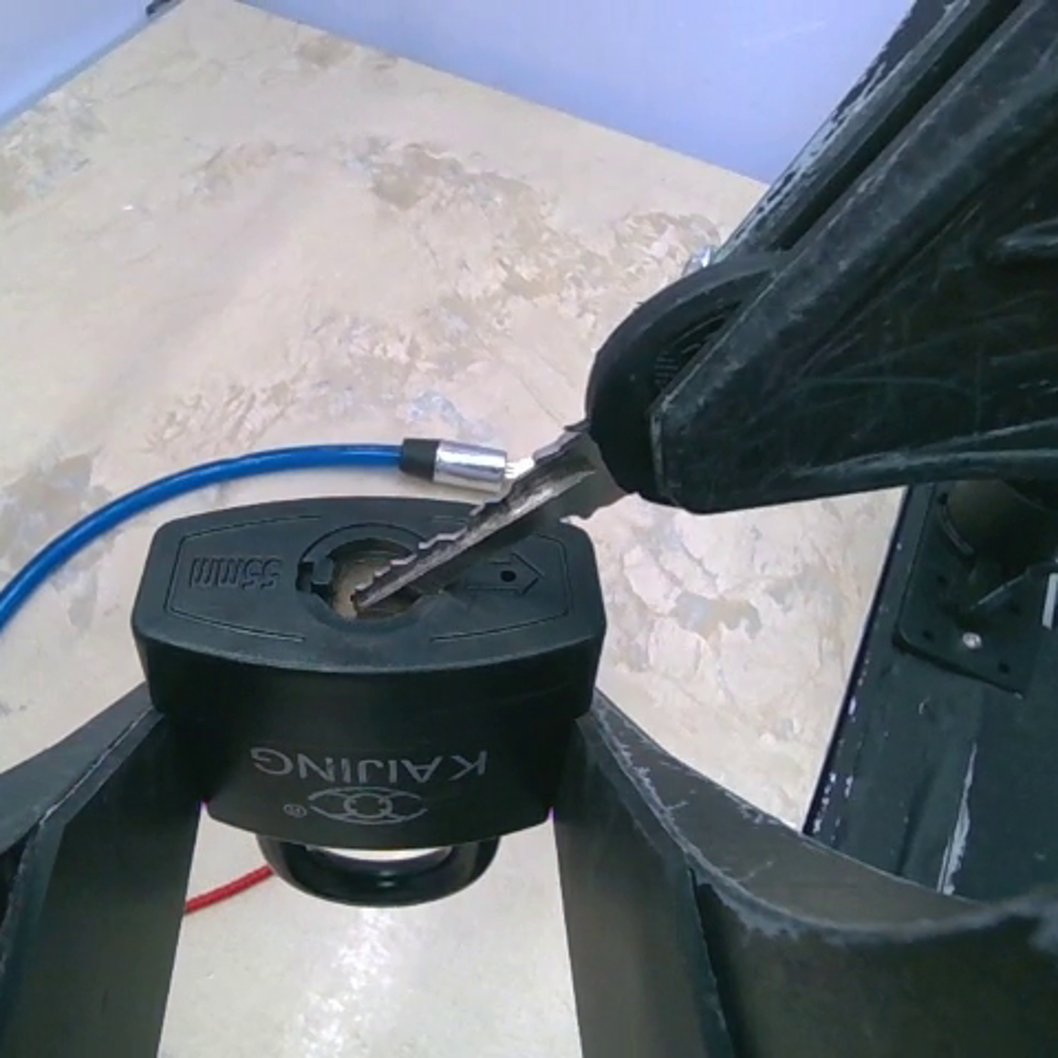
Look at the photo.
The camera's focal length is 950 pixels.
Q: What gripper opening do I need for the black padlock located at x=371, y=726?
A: 5.4 cm
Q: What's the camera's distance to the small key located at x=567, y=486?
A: 10.6 cm
